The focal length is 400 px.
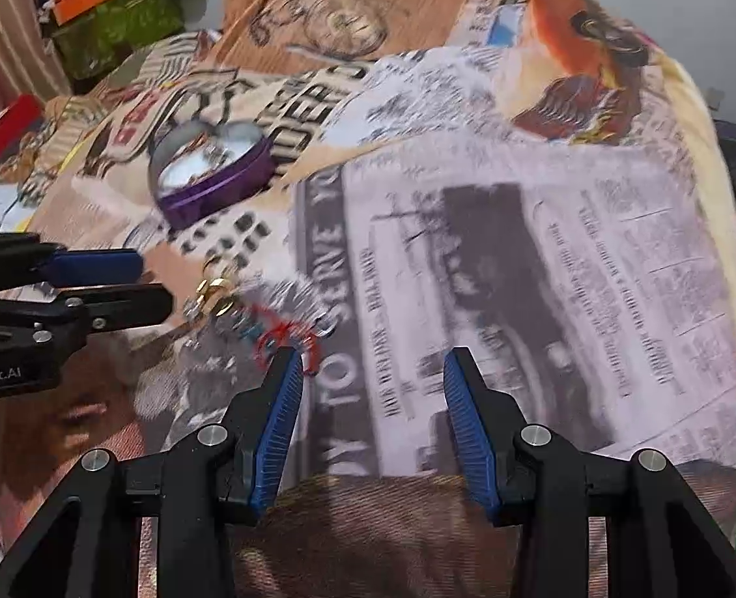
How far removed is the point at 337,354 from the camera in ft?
0.557

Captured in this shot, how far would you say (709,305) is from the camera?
19.2 centimetres

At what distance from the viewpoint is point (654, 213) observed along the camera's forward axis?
0.236 meters

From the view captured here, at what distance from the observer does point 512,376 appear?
0.161 meters

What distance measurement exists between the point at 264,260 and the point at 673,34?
1563 mm

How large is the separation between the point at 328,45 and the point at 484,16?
1.006 feet

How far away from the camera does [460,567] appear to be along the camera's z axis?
0.121m

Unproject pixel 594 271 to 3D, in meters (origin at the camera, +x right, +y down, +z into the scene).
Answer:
(0.136, -0.014, 0.214)

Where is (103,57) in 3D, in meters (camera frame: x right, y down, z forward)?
(-1.066, -0.930, 1.130)

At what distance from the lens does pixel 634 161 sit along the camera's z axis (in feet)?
0.878

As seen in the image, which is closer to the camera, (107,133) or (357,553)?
(357,553)

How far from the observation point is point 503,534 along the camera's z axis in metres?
0.130

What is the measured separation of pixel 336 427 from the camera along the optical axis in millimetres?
143

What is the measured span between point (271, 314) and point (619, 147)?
0.324 m

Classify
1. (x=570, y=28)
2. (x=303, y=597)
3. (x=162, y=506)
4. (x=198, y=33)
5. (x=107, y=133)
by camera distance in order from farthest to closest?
(x=198, y=33), (x=570, y=28), (x=107, y=133), (x=303, y=597), (x=162, y=506)

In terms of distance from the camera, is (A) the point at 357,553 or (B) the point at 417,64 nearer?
(A) the point at 357,553

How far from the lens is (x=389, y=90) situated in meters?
0.342

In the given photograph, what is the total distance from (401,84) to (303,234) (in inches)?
8.96

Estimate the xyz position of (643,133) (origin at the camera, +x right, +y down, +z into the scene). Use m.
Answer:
(0.303, -0.173, 0.337)

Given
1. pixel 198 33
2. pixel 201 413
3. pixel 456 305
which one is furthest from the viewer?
pixel 198 33

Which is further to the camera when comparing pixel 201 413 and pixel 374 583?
pixel 201 413

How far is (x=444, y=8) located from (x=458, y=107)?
476 mm

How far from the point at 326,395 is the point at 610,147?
0.315 metres
